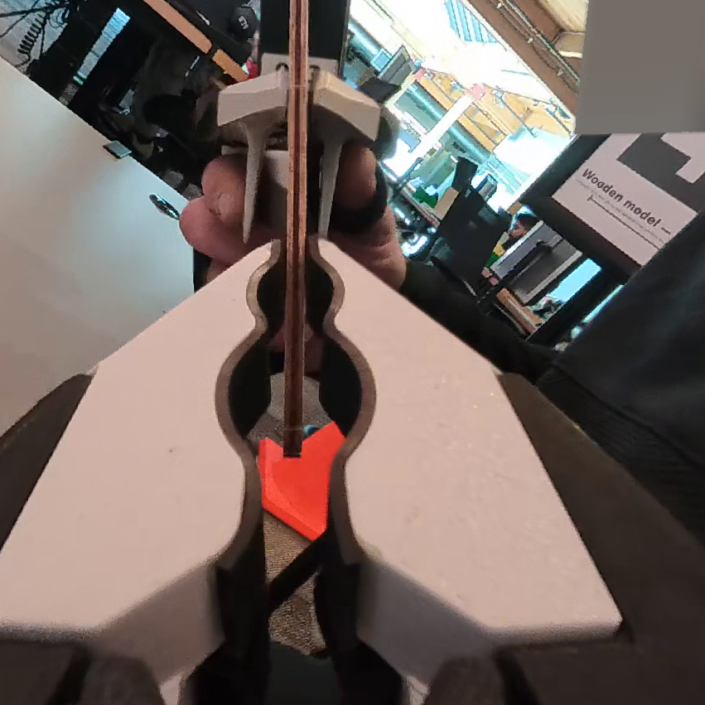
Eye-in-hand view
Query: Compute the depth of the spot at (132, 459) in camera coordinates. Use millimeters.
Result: 80
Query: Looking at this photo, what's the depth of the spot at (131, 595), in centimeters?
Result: 6.6
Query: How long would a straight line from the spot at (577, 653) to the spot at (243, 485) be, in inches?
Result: 1.5
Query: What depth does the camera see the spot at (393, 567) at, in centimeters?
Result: 7.0
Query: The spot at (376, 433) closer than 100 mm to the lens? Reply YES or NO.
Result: YES
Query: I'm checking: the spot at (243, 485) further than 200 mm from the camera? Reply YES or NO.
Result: NO
